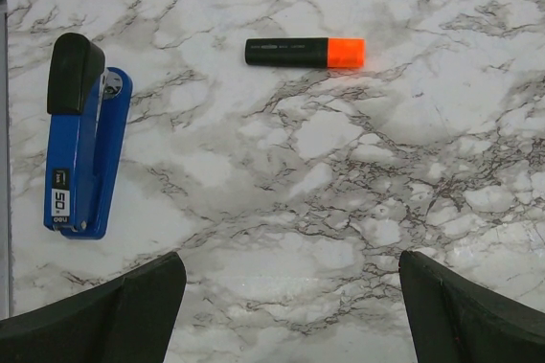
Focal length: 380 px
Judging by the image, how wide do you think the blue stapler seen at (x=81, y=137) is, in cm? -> Maybe 5.4 cm.
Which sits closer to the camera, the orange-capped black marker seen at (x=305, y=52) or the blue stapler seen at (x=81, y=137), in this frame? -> It looks like the blue stapler is nearer.
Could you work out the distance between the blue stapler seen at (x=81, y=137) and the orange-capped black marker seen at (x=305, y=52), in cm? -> Just about 19.0 cm.
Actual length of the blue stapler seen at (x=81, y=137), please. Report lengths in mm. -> Looks like 146 mm.
